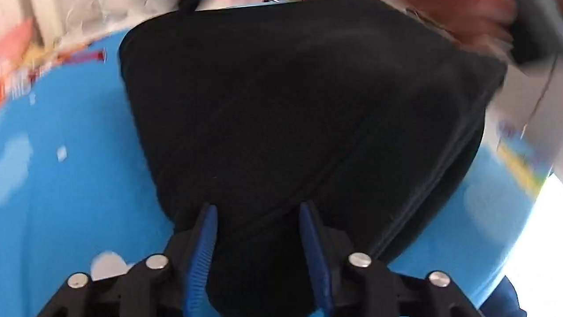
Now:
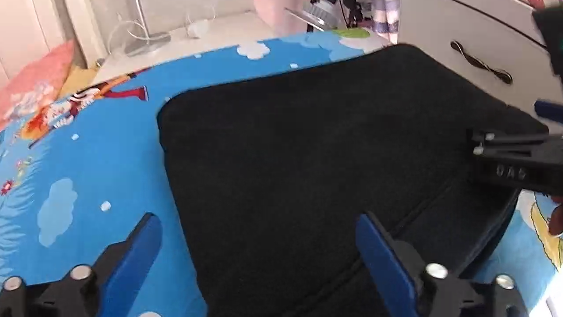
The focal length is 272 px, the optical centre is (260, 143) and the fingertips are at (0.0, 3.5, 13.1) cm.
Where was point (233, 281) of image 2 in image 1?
[198, 186]
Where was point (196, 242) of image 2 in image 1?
[156, 155]
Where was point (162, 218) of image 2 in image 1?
[120, 151]
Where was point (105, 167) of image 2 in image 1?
[63, 119]
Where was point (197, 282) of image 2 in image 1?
[158, 198]
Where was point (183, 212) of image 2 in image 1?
[143, 128]
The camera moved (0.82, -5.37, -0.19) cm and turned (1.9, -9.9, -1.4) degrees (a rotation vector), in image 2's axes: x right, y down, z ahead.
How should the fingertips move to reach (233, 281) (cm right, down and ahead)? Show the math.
In image 1: (198, 186)
Lens distortion: too large to triangulate
Depth by eye: about 15.2 cm
Right of the camera: about -1.6 cm
Down from the camera: about 8.5 cm
From the fingertips = (right, down, depth) - fingertips = (-1.6, 8.5, 15.2) - (0.0, 3.5, 13.1) = (-1.6, 5.0, 2.1) cm
Between the fingers? no
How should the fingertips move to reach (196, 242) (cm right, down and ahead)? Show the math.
In image 1: (156, 155)
Lens distortion: too large to triangulate
Depth by eye: about 18.4 cm
Right of the camera: about -4.6 cm
Down from the camera: about 7.2 cm
From the fingertips = (right, down, depth) - fingertips = (-4.6, 7.2, 18.4) - (0.0, 3.5, 13.1) = (-4.6, 3.7, 5.3) cm
Between the fingers? no
